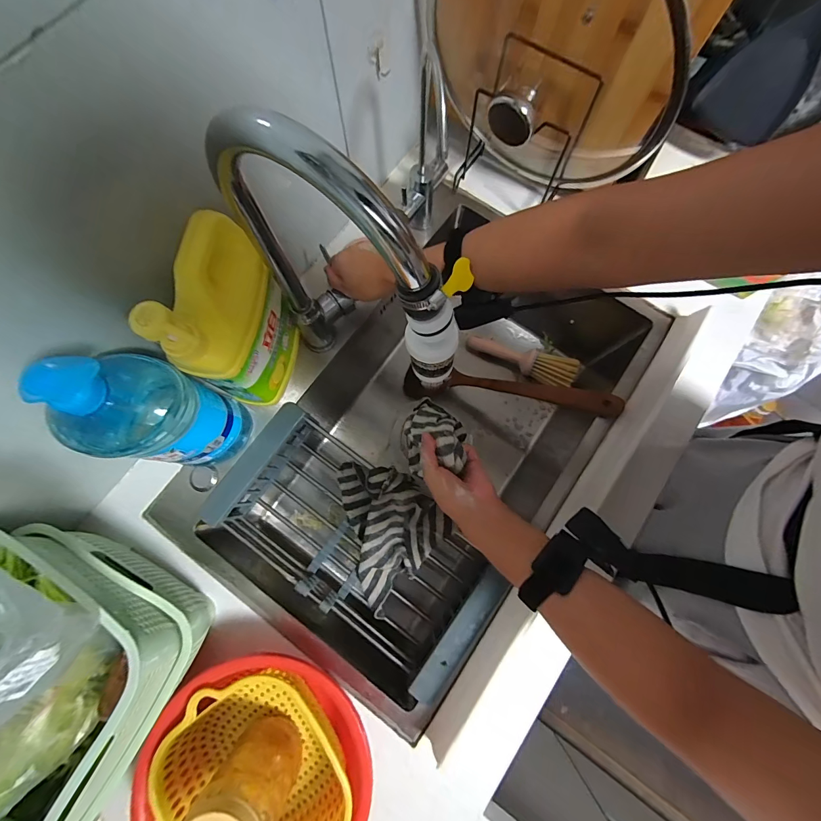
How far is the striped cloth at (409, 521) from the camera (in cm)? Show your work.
Edges: (429, 400), (377, 617)
True size ≈ 31.3 cm
Size in pixels = √((429 − 377)² + (617 − 400)²) = 223 px
Focal length ≈ 370 px
Distance = focal length × true size / size in pixels = 370 × 31.3 / 223 = 51.9 cm
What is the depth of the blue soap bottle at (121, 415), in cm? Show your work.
Edges: (20, 397), (250, 415)
True size ≈ 23.4 cm
Size in pixels = √((250 − 20)² + (415 − 397)²) = 231 px
Distance = focal length × true size / size in pixels = 370 × 23.4 / 231 = 37.5 cm
